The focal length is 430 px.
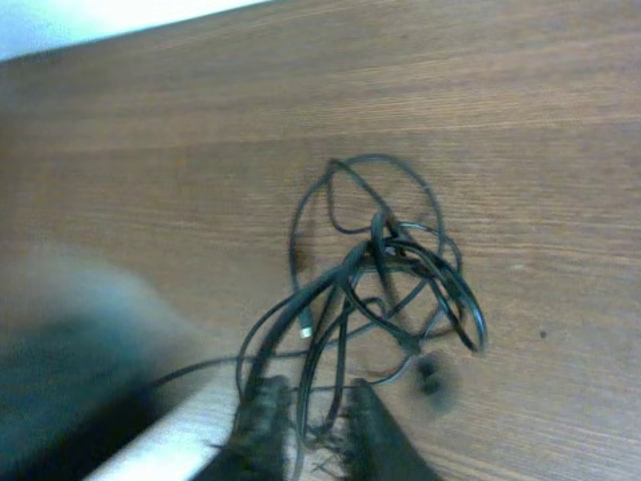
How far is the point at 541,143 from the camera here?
1.014 ft

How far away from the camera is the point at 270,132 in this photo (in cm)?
41.7

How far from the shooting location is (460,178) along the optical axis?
331mm

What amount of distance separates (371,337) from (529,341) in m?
0.113

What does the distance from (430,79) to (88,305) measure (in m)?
0.433

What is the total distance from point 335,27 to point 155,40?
241 millimetres

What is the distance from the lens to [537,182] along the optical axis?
0.306 metres

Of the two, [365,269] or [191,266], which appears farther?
[191,266]

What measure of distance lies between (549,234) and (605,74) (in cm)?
11.8

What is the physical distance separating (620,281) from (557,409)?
92 mm

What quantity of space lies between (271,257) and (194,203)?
11.3 cm

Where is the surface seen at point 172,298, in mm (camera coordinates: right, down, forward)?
(-149, 59, 439)

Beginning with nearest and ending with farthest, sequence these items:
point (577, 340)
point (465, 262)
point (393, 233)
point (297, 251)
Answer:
point (577, 340) < point (465, 262) < point (393, 233) < point (297, 251)

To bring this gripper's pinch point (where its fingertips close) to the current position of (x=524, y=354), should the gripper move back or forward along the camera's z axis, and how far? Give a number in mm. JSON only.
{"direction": "forward", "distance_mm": 199}

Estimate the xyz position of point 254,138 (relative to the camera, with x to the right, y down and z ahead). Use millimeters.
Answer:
(-65, -100, 424)

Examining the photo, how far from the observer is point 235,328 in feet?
1.311

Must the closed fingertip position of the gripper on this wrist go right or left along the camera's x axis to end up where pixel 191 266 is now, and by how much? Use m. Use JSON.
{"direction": "left", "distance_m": 0.129}

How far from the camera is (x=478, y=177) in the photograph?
1.065 ft

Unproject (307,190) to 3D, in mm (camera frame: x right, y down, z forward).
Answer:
(-11, -45, 389)

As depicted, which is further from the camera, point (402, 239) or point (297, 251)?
point (297, 251)

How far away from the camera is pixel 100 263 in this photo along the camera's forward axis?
0.495 meters

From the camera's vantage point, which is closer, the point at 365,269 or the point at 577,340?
the point at 577,340

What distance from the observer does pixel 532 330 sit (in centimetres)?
29.3

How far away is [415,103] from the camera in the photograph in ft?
1.168

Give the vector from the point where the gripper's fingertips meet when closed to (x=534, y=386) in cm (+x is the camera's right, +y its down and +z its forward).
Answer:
(14.3, 6.3, 19.3)

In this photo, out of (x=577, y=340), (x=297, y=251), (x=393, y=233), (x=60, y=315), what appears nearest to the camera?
(x=577, y=340)

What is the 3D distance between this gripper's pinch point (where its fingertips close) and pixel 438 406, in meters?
0.249
